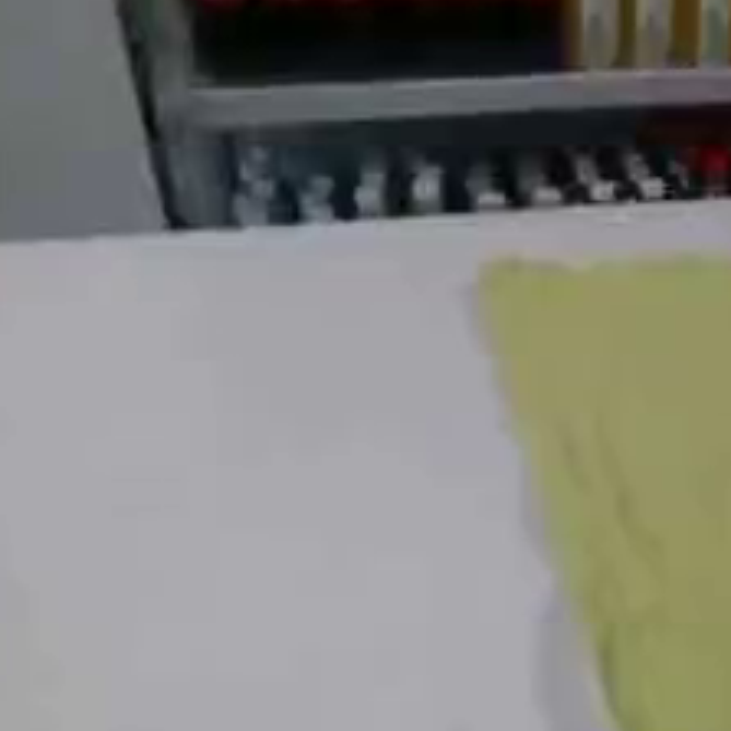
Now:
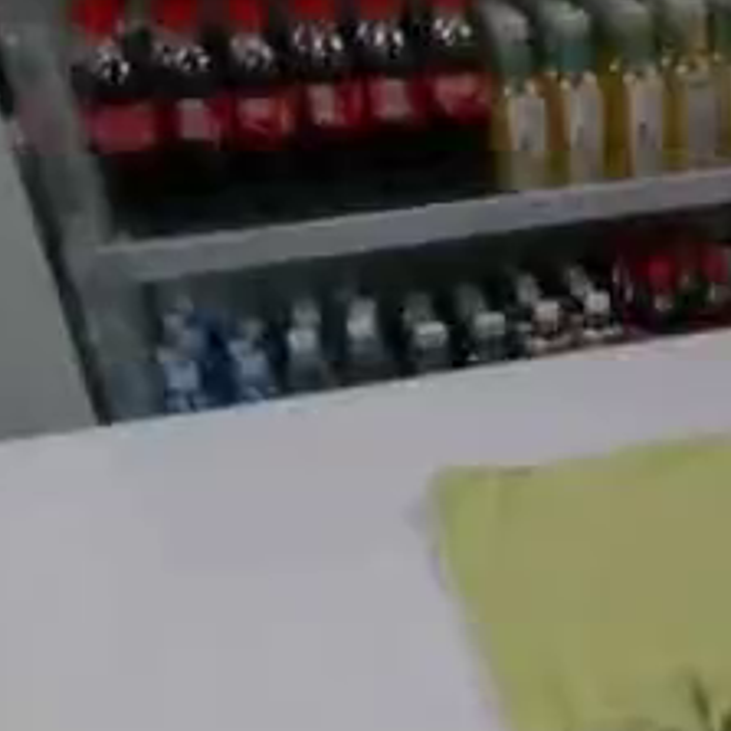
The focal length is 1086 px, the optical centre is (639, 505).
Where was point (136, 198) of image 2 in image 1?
[222, 45]
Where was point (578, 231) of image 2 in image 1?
[640, 117]
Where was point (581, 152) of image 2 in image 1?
[649, 36]
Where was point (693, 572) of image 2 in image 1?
[690, 377]
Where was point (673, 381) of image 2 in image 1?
[700, 234]
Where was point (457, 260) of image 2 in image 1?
[522, 140]
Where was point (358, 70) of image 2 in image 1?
out of view
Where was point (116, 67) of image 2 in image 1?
out of view
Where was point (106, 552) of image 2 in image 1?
[192, 324]
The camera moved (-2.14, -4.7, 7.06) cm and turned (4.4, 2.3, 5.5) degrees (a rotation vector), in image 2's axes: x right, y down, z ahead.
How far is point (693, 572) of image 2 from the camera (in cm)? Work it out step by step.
In image 1: (690, 377)
Lens distortion: small
With the camera's turn undone = (690, 377) rotated by (-4.4, -2.3, -5.5) degrees = (638, 459)
Disparity in y = 459 - 572 = -113 px
Pixels from centre = 459 - 505 = -46 px
Depth = (focal length · move down - pixels from centre · move ahead) / disparity = (1086 · (-4.7) - (-46) · 7.06) / (-113) = (-5104.2 - (-324.76)) / (-113) = -4779.44 / (-113) = 42.3 cm
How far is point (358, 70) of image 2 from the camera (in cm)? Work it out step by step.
In image 1: out of view, so can't triangulate
Estimated depth ≈ 119.5 cm
